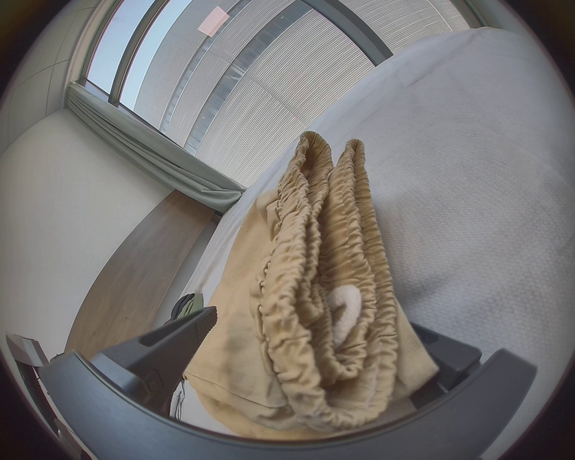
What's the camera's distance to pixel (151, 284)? 66.7cm.
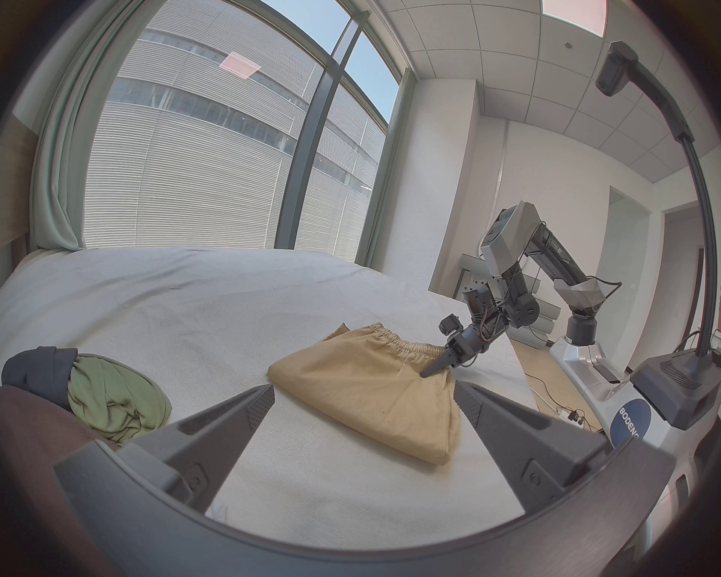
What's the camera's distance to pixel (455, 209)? 198.9cm.
